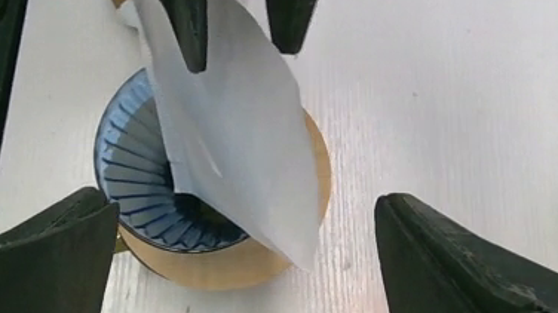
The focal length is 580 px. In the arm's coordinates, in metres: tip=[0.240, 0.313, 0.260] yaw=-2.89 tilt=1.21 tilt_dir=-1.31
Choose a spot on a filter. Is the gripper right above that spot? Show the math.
Filter: pixel (229, 117)
Going straight down, the gripper lands at: (255, 266)
Error right in the image ≈ -0.008 m
Error up in the image ≈ 0.048 m
Image right, in the arm's axes = (cos(yaw), sin(yaw)) = (cos(-2.89), sin(-2.89)) = (-0.969, -0.249)
Image up, in the arm's axes = (-sin(yaw), cos(yaw)) = (0.249, -0.969)
Move = error right × image right + error up × image up = -0.008 × (-0.969, -0.249) + 0.048 × (0.249, -0.969) = (0.020, -0.045) m
Target = tip + move = (0.240, 0.313) + (0.020, -0.045) = (0.260, 0.268) m
Length of the move = √(0.020² + (-0.045)²) = 0.049 m
Lined up (within 0.02 m)? 0.049 ≥ 0.02, so no
